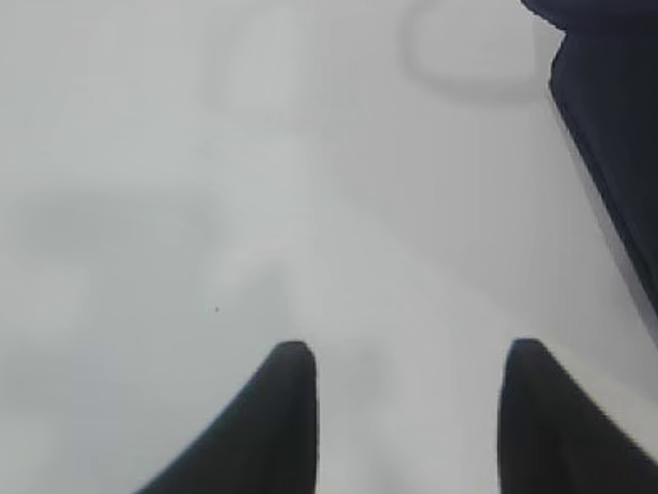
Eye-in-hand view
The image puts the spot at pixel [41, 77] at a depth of 49cm.
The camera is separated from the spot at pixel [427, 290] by 40cm.
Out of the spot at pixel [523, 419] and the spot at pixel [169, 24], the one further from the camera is the spot at pixel [169, 24].
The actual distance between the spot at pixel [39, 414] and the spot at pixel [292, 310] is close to 12cm.
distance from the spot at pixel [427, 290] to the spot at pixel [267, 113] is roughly 15cm
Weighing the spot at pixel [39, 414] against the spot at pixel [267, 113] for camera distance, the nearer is the spot at pixel [39, 414].
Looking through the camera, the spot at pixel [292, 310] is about 40cm away.
